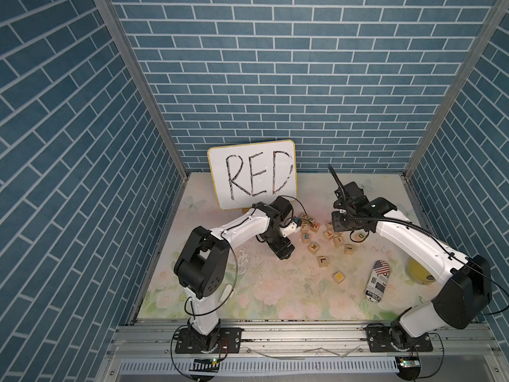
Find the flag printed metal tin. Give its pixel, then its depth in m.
(381, 270), 0.876 m
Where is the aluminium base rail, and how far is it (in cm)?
(269, 350), 74.4 cm
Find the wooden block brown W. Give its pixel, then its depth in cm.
(313, 247), 93.7 cm
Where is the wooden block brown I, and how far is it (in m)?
(338, 241), 0.960 m
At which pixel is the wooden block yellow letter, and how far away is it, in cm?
(338, 277), 85.8 cm
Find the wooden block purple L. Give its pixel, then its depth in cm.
(323, 261), 89.7 cm
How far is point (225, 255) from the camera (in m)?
0.49
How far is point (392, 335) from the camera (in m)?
0.68
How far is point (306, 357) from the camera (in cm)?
72.7
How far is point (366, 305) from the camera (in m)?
0.83
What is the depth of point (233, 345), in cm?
74.1
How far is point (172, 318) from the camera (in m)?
0.80
